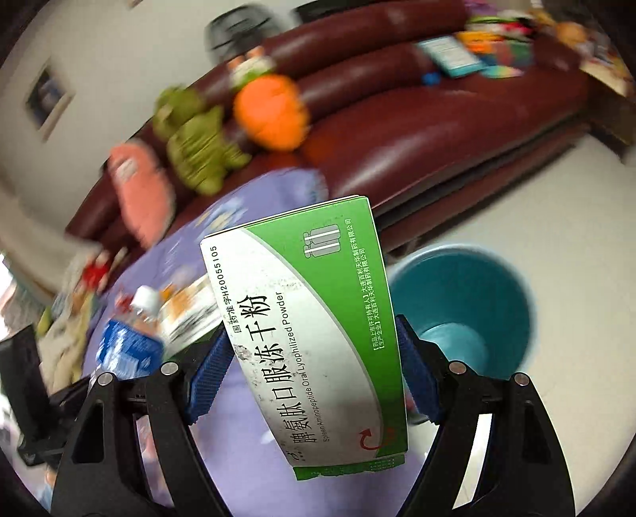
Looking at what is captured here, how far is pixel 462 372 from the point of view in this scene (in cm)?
6.7

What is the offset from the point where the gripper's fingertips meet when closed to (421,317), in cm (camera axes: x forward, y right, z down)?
(24.7, 17.8, 6.7)

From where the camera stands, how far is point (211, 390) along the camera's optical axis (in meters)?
0.08

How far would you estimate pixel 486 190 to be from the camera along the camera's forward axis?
0.61 m

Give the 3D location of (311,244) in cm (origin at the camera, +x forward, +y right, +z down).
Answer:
(9.1, -0.1, -0.4)

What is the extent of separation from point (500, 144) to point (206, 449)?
91.1 centimetres

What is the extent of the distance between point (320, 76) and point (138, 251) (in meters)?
1.24

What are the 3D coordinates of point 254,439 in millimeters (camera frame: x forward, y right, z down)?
(205, -65, 199)

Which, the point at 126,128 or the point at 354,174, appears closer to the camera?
the point at 354,174

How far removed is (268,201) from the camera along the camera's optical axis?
52.8 centimetres

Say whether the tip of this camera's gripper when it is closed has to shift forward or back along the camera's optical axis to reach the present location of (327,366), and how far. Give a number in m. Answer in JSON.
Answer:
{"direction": "back", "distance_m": 0.035}

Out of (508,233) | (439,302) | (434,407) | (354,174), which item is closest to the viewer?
(434,407)

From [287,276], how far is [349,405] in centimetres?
6.5

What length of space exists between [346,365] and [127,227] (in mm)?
1422

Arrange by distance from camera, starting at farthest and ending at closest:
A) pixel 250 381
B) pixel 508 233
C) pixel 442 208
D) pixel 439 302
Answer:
pixel 508 233 → pixel 442 208 → pixel 439 302 → pixel 250 381

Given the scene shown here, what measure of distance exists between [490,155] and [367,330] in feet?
2.29

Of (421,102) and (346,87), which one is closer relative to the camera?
(421,102)

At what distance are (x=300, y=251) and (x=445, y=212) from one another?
0.69 metres

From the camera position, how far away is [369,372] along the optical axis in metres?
0.09

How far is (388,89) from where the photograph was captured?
2.821ft

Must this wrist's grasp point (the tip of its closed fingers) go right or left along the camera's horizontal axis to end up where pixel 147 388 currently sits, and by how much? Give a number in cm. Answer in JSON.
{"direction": "left", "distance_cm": 5.7}

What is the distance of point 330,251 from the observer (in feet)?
0.30

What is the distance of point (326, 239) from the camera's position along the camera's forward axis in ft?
0.30

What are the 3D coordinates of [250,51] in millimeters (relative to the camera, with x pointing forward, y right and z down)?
(742, -274, -874)

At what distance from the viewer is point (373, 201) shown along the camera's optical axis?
0.56 m

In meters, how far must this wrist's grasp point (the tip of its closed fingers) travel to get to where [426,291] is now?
0.28

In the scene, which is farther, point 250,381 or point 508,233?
point 508,233
